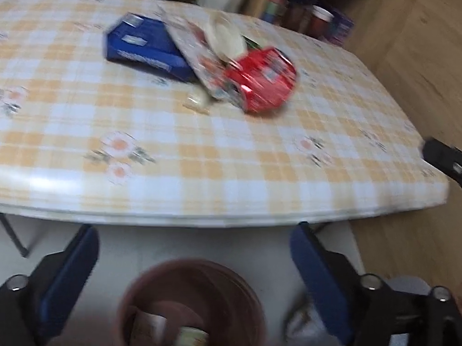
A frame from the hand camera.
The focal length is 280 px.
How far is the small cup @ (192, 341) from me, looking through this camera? 522 mm
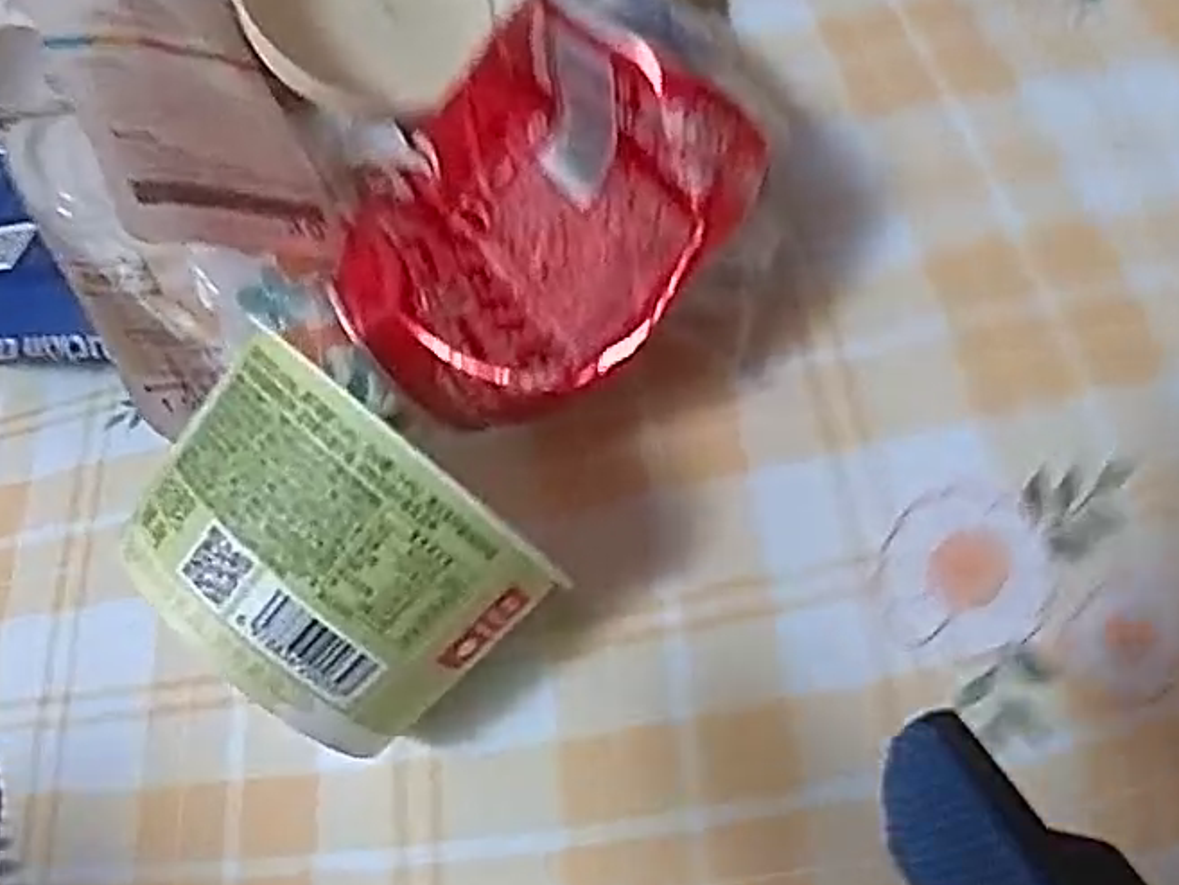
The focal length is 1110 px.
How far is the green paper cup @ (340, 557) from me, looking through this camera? 190 mm
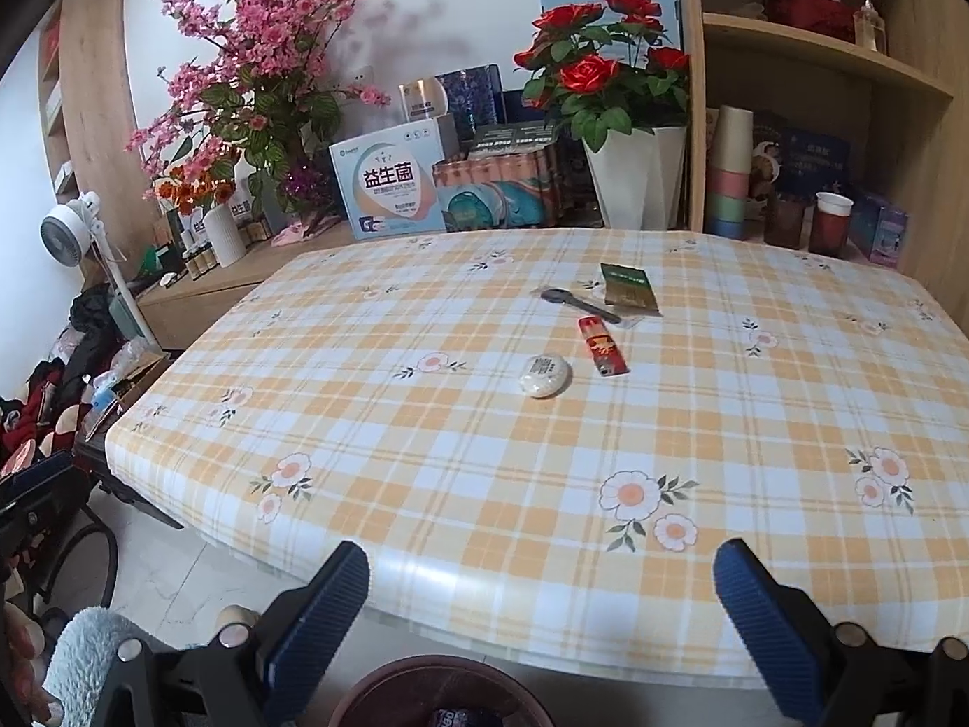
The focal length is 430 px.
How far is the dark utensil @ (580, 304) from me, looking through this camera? 443 mm
